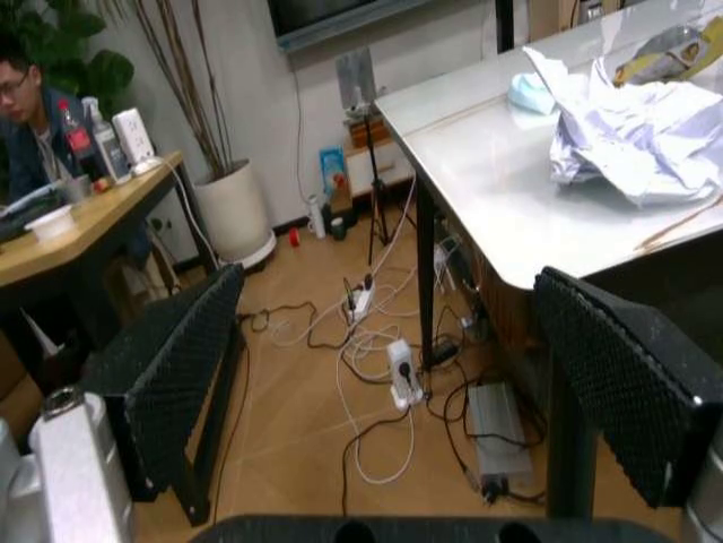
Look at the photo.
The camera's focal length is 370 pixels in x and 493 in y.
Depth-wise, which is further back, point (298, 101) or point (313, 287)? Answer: Point (298, 101).
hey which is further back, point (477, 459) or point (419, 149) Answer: Point (477, 459).
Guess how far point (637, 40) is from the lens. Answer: 0.61 m.
